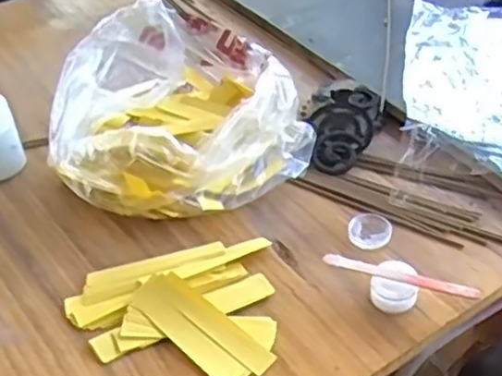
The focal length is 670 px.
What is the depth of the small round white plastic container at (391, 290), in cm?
53.3
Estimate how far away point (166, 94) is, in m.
0.60
